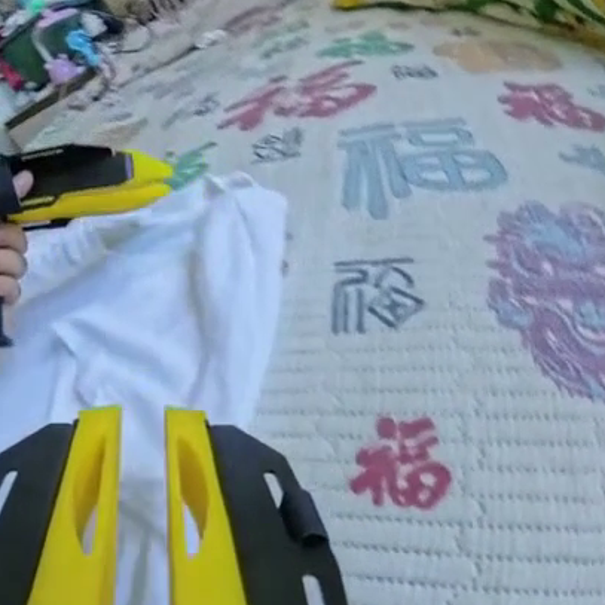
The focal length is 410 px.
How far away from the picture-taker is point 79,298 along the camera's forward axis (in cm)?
35.2

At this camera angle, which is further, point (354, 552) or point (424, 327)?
point (424, 327)

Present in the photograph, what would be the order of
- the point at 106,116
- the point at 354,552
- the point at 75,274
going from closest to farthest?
the point at 354,552 → the point at 75,274 → the point at 106,116

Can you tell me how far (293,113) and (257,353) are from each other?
1.200ft

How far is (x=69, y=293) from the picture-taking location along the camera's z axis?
1.193 feet

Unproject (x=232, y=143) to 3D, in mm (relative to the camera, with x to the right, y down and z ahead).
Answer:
(-72, -192, 496)

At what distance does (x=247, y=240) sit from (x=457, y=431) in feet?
0.669

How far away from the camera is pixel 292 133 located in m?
0.470

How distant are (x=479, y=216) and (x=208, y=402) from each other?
232 mm

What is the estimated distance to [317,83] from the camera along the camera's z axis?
1.893 feet

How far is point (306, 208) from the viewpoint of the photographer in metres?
0.355

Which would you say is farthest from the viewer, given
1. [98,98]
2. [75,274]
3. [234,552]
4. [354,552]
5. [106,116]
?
[98,98]

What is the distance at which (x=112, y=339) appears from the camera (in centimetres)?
30.0

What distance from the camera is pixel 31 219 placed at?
23.8 cm

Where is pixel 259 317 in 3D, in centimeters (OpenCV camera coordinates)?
(-2.8, 0.9, 27.8)

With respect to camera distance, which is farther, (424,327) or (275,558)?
(424,327)

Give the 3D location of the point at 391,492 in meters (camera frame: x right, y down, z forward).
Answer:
(0.045, 0.082, 0.182)

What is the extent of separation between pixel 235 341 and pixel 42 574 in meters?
0.220

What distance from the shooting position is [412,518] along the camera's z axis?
0.172 m

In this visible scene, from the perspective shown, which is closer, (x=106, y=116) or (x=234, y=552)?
(x=234, y=552)

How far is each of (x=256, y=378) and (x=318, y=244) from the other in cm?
12.0

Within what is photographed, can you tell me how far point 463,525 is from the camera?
0.542 feet

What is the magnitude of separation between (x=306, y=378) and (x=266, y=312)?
0.201 ft
